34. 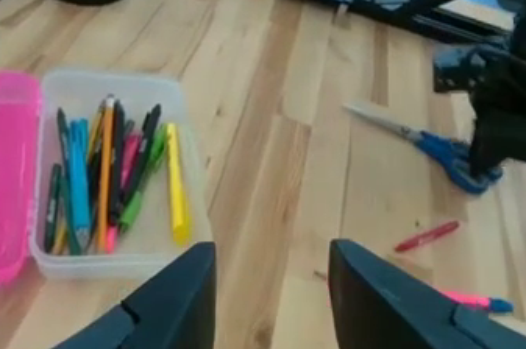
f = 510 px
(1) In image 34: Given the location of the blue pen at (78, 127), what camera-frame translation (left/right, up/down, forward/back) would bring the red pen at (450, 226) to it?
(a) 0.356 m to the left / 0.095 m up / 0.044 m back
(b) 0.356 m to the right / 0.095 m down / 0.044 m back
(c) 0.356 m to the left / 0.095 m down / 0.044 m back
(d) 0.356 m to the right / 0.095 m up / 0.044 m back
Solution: a
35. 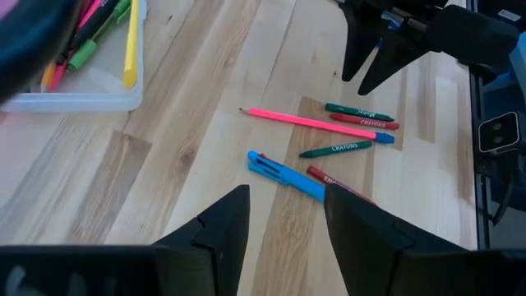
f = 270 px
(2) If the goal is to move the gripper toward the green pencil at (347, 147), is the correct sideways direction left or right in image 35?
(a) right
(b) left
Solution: a
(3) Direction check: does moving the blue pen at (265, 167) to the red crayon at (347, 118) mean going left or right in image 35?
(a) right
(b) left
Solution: a
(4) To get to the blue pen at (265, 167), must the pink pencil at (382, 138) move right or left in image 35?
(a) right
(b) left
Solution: b
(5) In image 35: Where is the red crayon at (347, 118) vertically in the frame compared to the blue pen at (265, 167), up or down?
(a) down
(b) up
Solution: b
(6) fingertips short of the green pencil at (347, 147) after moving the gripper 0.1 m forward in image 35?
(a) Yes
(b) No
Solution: a
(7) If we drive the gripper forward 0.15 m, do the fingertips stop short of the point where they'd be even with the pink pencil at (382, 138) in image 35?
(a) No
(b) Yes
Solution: b
